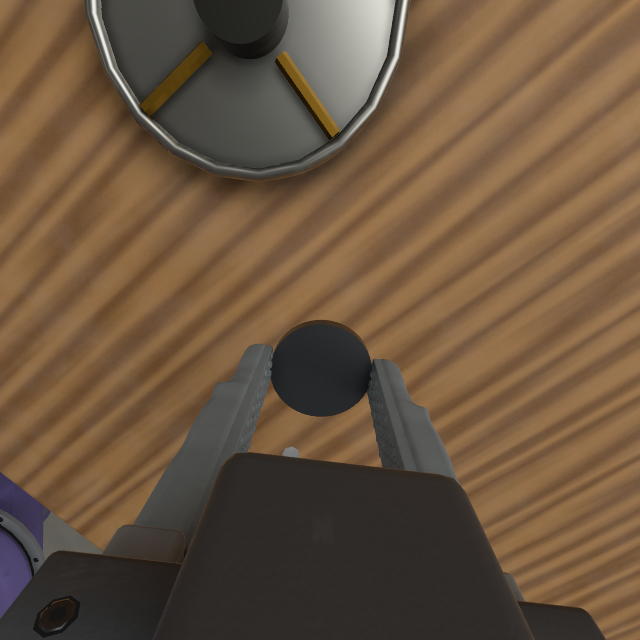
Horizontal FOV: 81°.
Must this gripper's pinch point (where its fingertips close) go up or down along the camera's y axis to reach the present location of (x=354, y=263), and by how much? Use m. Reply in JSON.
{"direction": "up", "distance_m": 0.061}

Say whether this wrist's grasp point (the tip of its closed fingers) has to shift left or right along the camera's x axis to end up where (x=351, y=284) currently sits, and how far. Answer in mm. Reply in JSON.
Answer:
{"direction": "right", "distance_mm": 22}

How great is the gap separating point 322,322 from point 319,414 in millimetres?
43

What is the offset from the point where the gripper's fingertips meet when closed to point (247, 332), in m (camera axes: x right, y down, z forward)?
(-0.055, -0.012, 0.115)

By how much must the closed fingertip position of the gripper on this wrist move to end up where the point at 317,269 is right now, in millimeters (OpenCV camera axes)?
(-2, -57, 98)

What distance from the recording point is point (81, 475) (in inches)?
13.07

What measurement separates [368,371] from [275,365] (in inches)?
1.58

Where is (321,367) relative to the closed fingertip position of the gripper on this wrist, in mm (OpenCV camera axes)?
(0, -1, -5)

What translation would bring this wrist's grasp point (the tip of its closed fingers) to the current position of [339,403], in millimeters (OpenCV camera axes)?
(8, 15, 0)

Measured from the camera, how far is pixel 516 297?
269mm

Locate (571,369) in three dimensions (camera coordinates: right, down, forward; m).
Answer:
(0.192, 0.038, 0.287)

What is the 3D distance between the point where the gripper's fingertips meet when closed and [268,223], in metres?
0.13

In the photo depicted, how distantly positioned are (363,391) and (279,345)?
0.04 metres

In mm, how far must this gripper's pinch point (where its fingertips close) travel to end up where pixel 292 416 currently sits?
152

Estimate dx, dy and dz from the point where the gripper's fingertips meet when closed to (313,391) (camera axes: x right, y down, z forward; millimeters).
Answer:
(-3, 10, -2)

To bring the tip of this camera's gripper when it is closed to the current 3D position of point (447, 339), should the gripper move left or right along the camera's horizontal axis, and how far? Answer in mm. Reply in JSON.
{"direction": "right", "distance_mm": 95}

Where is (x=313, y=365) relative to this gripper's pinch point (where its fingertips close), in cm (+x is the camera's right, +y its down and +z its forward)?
(-0.3, -0.2, -0.6)

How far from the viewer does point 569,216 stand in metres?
0.25

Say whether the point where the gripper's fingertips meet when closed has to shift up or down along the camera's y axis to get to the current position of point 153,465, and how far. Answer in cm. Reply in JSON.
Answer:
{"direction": "down", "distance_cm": 10.4}

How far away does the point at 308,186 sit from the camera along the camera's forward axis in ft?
0.81
